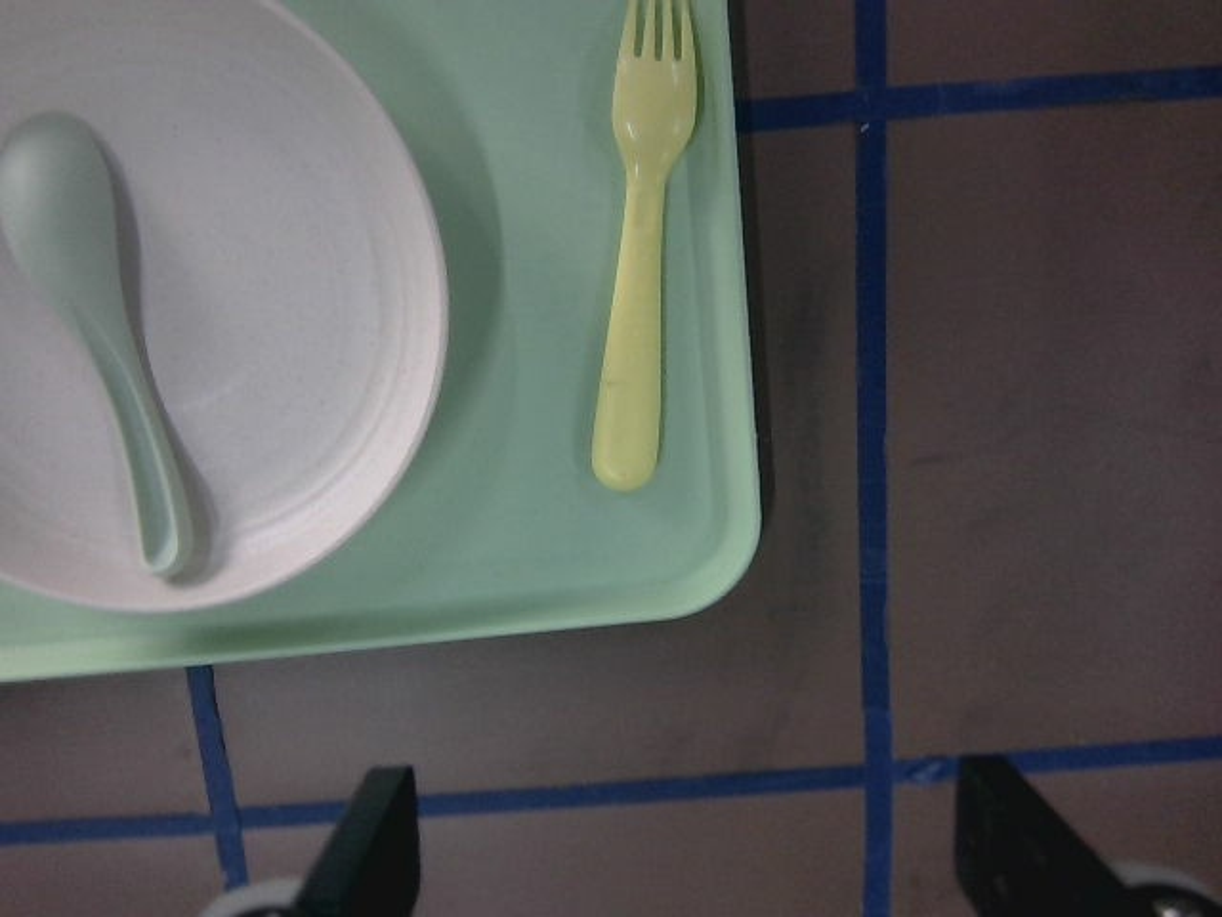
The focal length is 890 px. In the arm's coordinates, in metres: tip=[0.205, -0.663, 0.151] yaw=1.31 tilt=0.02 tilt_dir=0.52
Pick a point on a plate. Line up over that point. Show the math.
Plate: at (287, 272)
Spot straight below the gripper: (647, 577)
Offset right in the picture ~ -0.114 m
Offset up in the picture ~ 0.105 m
Picture right, in the arm's axes = (cos(yaw), sin(yaw)) = (cos(1.31), sin(1.31)) = (0.258, 0.966)
Picture up, in the arm's axes = (-sin(yaw), cos(yaw)) = (-0.966, 0.258)
Move = offset right * picture right + offset up * picture up = -0.114 * (0.258, 0.966) + 0.105 * (-0.966, 0.258) = (-0.131, -0.083) m
Goal = tip + move = (0.205, -0.663) + (-0.131, -0.083) = (0.074, -0.746) m
Length of the move = sqrt((-0.131)**2 + (-0.083)**2) = 0.155 m
Lined up before moving (within 0.02 m)? 0.155 >= 0.02, so no
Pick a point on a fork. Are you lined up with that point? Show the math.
Fork: at (655, 67)
Spot straight below the gripper: (647, 577)
Offset right in the picture ~ 0.004 m
Offset up in the picture ~ 0.164 m
Picture right, in the arm's axes = (cos(yaw), sin(yaw)) = (cos(1.31), sin(1.31)) = (0.258, 0.966)
Picture up, in the arm's axes = (-sin(yaw), cos(yaw)) = (-0.966, 0.258)
Move = offset right * picture right + offset up * picture up = 0.004 * (0.258, 0.966) + 0.164 * (-0.966, 0.258) = (-0.157, 0.046) m
Goal = tip + move = (0.205, -0.663) + (-0.157, 0.046) = (0.048, -0.617) m
Length of the move = sqrt((-0.157)**2 + 0.046**2) = 0.164 m
Lined up (within 0.02 m)? 0.164 >= 0.02, so no
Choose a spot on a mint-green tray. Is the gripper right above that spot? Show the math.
Mint-green tray: at (499, 535)
Spot straight below the gripper: (647, 577)
Offset right in the picture ~ -0.052 m
Offset up in the picture ~ 0.015 m
Picture right, in the arm's axes = (cos(yaw), sin(yaw)) = (cos(1.31), sin(1.31)) = (0.258, 0.966)
Picture up, in the arm's axes = (-sin(yaw), cos(yaw)) = (-0.966, 0.258)
Move = offset right * picture right + offset up * picture up = -0.052 * (0.258, 0.966) + 0.015 * (-0.966, 0.258) = (-0.028, -0.046) m
Goal = tip + move = (0.205, -0.663) + (-0.028, -0.046) = (0.177, -0.709) m
Length of the move = sqrt((-0.028)**2 + (-0.046)**2) = 0.054 m
Lined up (within 0.02 m)? 0.054 >= 0.02, so no
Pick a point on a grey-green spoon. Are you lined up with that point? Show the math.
Grey-green spoon: at (58, 191)
Spot straight below the gripper: (647, 577)
Offset right in the picture ~ -0.178 m
Offset up in the picture ~ 0.129 m
Picture right, in the arm's axes = (cos(yaw), sin(yaw)) = (cos(1.31), sin(1.31)) = (0.258, 0.966)
Picture up, in the arm's axes = (-sin(yaw), cos(yaw)) = (-0.966, 0.258)
Move = offset right * picture right + offset up * picture up = -0.178 * (0.258, 0.966) + 0.129 * (-0.966, 0.258) = (-0.171, -0.139) m
Goal = tip + move = (0.205, -0.663) + (-0.171, -0.139) = (0.034, -0.802) m
Length of the move = sqrt((-0.171)**2 + (-0.139)**2) = 0.220 m
Lined up (within 0.02 m)? 0.220 >= 0.02, so no
